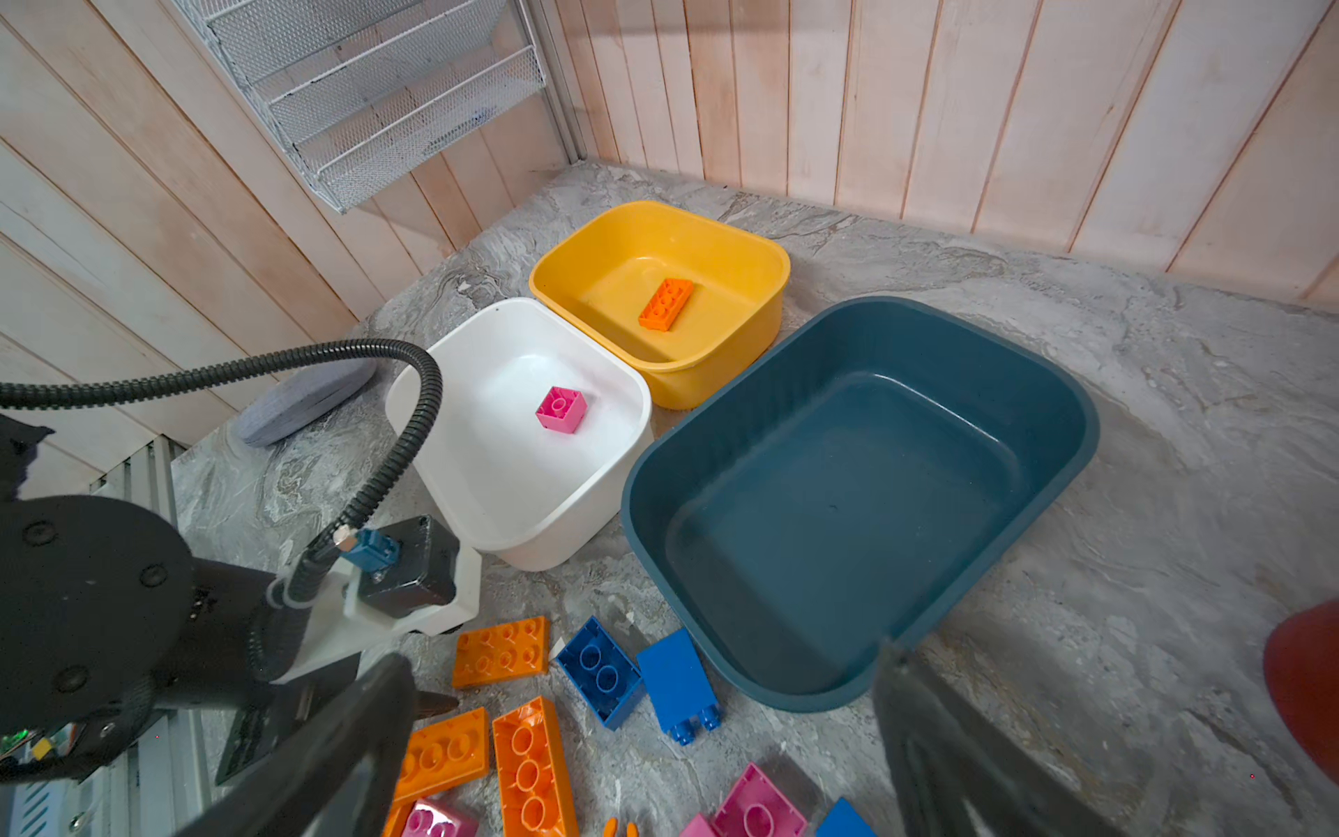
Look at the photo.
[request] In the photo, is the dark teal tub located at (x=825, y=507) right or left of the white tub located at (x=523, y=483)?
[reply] right
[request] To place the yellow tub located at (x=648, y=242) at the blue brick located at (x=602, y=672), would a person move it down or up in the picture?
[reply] down
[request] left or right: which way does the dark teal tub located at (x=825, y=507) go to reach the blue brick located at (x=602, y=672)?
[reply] left
